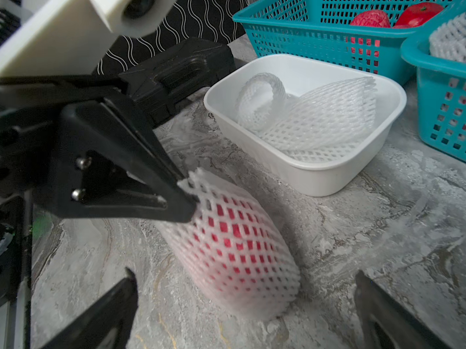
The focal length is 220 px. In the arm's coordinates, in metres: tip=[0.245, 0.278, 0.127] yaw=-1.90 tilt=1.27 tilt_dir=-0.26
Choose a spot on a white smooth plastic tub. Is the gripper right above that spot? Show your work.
White smooth plastic tub: at (317, 180)
Spot straight below the gripper: (280, 344)
Gap right in the picture ~ 0.052 m
Gap up in the picture ~ 0.113 m
Picture right, in the arm's axes = (cos(yaw), sin(yaw)) = (cos(-1.90), sin(-1.90)) = (-0.323, -0.946)
Picture up, in the arm's axes = (-sin(yaw), cos(yaw)) = (0.946, -0.323)
Move = gap right * picture right + gap up * picture up = 0.052 * (-0.323, -0.946) + 0.113 * (0.946, -0.323) = (0.090, -0.086) m
Target = tip + move = (0.245, 0.278) + (0.090, -0.086) = (0.335, 0.192) m
Length of the move = sqrt(0.090**2 + (-0.086)**2) = 0.124 m
Lined up (within 0.02 m)? 0.124 >= 0.02, so no
